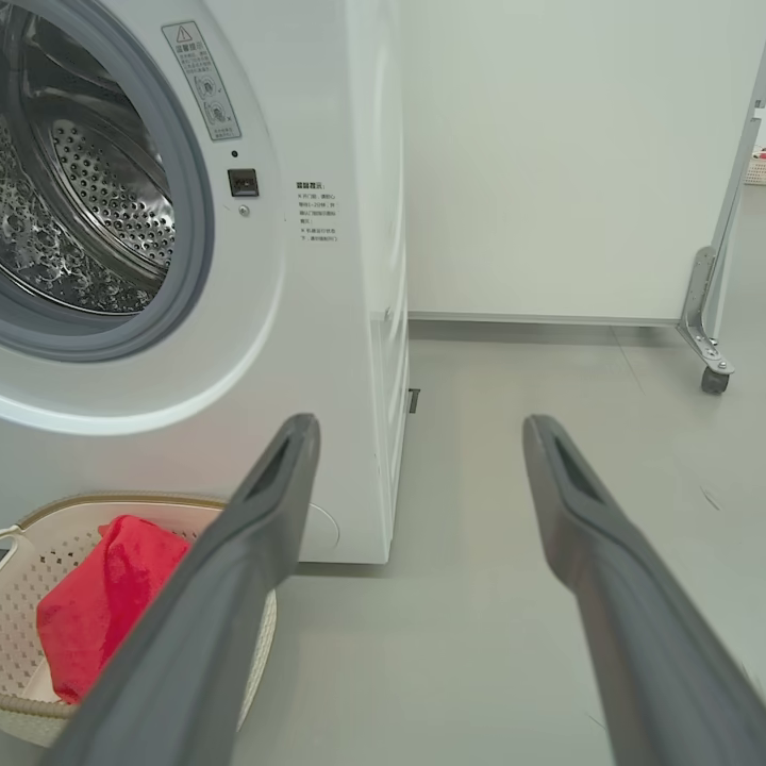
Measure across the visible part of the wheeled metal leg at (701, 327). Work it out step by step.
Actual size ≈ 27.5 cm
Endpoints: (693, 262), (710, 392)
Size in the image = √((710 - 693)² + (392 - 262)²) = 131 px
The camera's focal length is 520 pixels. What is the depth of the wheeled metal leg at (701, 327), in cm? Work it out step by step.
Depth = focal length · actual size / size in the image = 520 · 27.5 / 131 = 109.2 cm
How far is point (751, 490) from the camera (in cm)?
78.7
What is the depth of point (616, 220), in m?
1.017
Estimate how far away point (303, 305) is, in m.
0.459
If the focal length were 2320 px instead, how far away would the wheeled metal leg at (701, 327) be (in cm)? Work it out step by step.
Depth = focal length · actual size / size in the image = 2320 · 27.5 / 131 = 487.0 cm
